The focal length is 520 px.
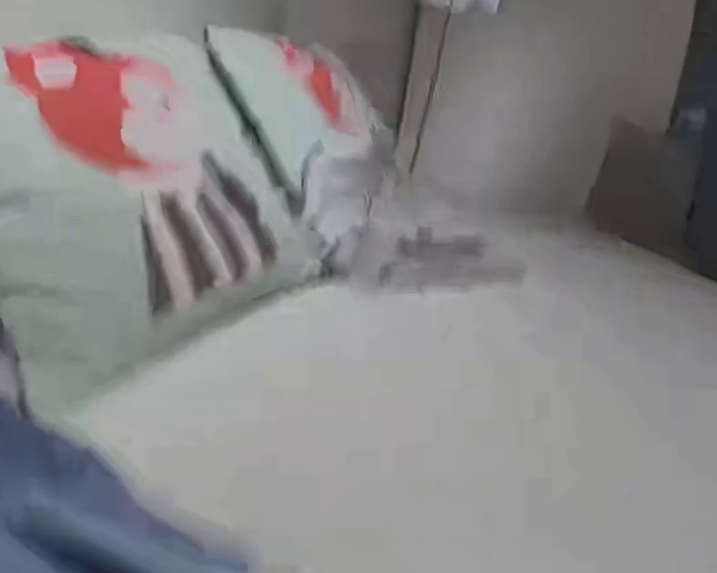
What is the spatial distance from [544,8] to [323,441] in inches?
106.32

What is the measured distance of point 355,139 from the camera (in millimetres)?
924

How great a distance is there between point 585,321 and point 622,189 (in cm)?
137.8

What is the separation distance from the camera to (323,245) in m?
0.690

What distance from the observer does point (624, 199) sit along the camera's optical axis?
1.824 metres

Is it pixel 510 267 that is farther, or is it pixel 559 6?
pixel 559 6

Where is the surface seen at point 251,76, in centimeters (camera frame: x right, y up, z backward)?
(-16.9, 35.9, -82.4)

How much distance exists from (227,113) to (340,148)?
0.239 m

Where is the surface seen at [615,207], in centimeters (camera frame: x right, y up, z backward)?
(96.8, 34.3, -183.6)

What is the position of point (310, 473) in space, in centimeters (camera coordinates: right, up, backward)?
(-3.4, -13.4, -35.2)

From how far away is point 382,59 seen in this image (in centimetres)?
232.8

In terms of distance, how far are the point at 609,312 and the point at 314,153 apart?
0.519m

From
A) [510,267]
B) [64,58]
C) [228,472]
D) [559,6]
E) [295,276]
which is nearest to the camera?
[228,472]

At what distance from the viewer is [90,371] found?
0.388 meters

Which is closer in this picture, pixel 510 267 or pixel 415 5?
pixel 510 267

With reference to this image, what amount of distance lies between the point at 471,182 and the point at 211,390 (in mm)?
2534

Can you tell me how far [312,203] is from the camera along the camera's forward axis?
74.6 cm

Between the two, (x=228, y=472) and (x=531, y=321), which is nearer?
(x=228, y=472)

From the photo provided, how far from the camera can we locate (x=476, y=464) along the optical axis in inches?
15.30

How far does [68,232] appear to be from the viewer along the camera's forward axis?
0.396 m

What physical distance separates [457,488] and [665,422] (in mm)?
300

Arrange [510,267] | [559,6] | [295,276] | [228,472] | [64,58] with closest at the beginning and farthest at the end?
[228,472]
[64,58]
[295,276]
[510,267]
[559,6]

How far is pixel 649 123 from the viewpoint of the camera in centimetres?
234.4
